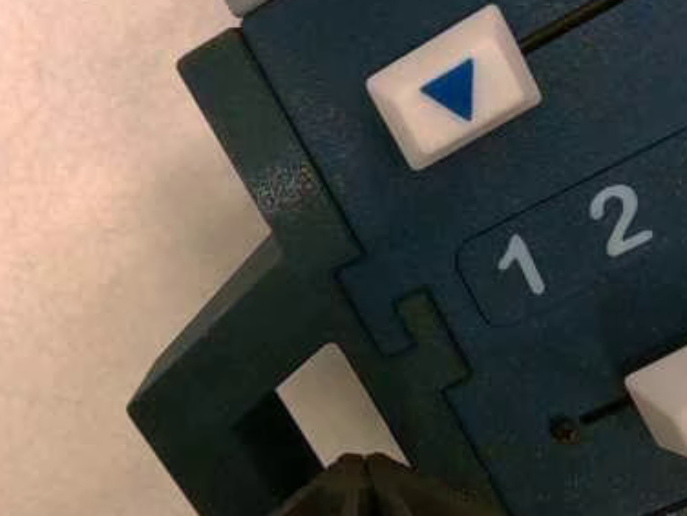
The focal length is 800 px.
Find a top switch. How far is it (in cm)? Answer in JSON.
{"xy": [454, 90], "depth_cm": 9.4}
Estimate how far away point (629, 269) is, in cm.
11.3
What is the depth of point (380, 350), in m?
0.119
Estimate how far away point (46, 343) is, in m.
0.221
